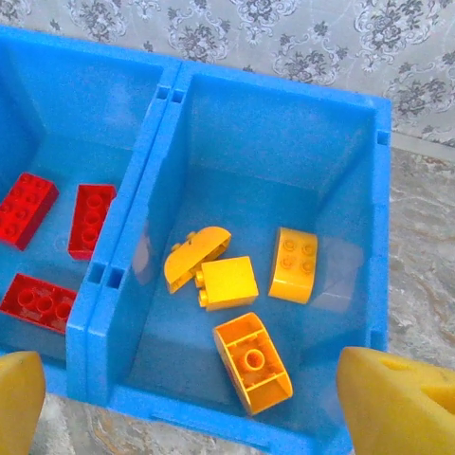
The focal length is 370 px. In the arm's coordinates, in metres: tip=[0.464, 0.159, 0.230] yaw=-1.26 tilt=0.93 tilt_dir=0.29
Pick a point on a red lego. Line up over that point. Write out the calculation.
Red lego: at (16, 220)
Where the gripper would land: (185, 401)
Gap right in the picture ≈ -0.142 m
Gap up in the picture ≈ 0.142 m
Picture right, in the arm's axes = (cos(yaw), sin(yaw)) = (cos(-1.26), sin(-1.26)) = (0.306, -0.952)
Picture up, in the arm's axes = (-sin(yaw), cos(yaw)) = (0.952, 0.306)
Move = gap right × picture right + gap up × picture up = -0.142 × (0.306, -0.952) + 0.142 × (0.952, 0.306) = (0.092, 0.179) m
Goal = tip + move = (0.464, 0.159) + (0.092, 0.179) = (0.556, 0.338) m
Length of the move = √(0.092² + 0.179²) = 0.201 m
Already lined up (within 0.02 m)? 0.201 ≥ 0.02, so no
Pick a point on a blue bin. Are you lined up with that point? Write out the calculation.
Blue bin: at (256, 154)
Where the gripper would land: (185, 401)
Gap right in the picture ≈ 0.065 m
Gap up in the picture ≈ 0.199 m
Picture right, in the arm's axes = (cos(yaw), sin(yaw)) = (cos(-1.26), sin(-1.26)) = (0.306, -0.952)
Picture up, in the arm's axes = (-sin(yaw), cos(yaw)) = (0.952, 0.306)
Move = gap right × picture right + gap up × picture up = 0.065 × (0.306, -0.952) + 0.199 × (0.952, 0.306) = (0.209, -0.001) m
Goal = tip + move = (0.464, 0.159) + (0.209, -0.001) = (0.673, 0.158) m
Length of the move = √(0.209² + (-0.001)²) = 0.209 m
Lined up (within 0.02 m)? 0.209 ≥ 0.02, so no
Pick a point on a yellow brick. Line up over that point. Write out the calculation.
Yellow brick: at (292, 283)
Where the gripper would land: (185, 401)
Gap right in the picture ≈ 0.087 m
Gap up in the picture ≈ 0.087 m
Picture right, in the arm's axes = (cos(yaw), sin(yaw)) = (cos(-1.26), sin(-1.26)) = (0.306, -0.952)
Picture up, in the arm's axes = (-sin(yaw), cos(yaw)) = (0.952, 0.306)
Move = gap right × picture right + gap up × picture up = 0.087 × (0.306, -0.952) + 0.087 × (0.952, 0.306) = (0.109, -0.056) m
Goal = tip + move = (0.464, 0.159) + (0.109, -0.056) = (0.573, 0.103) m
Length of the move = √(0.109² + (-0.056)²) = 0.123 m
Already lined up (within 0.02 m)? 0.123 ≥ 0.02, so no
